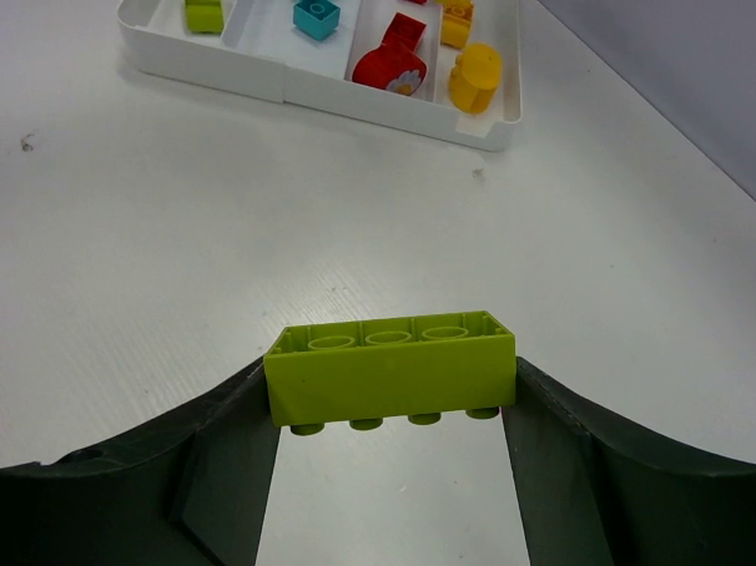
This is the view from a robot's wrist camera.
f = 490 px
[request] Based on the image, should the gripper go left or right to retreat from the shallow white plastic tray at x=263, y=59?
[reply] right
[request] Picture-wise, does getting the shallow white plastic tray at x=263, y=59 to the green brick at x=363, y=370 require moving it down or up?
[reply] down
[request] Is the green brick at x=363, y=370 a place that the shallow white plastic tray at x=263, y=59 reaches by moving closer to the camera or farther from the camera?
[reply] closer
